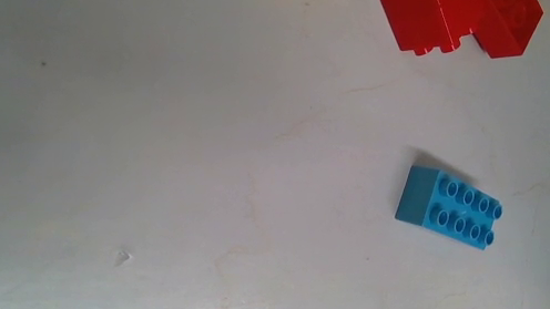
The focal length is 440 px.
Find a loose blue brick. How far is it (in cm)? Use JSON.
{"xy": [449, 207], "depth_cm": 23.7}
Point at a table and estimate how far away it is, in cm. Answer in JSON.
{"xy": [143, 141], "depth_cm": 16.2}
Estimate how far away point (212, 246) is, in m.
0.184
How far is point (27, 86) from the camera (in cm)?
14.0
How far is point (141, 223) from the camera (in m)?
0.166
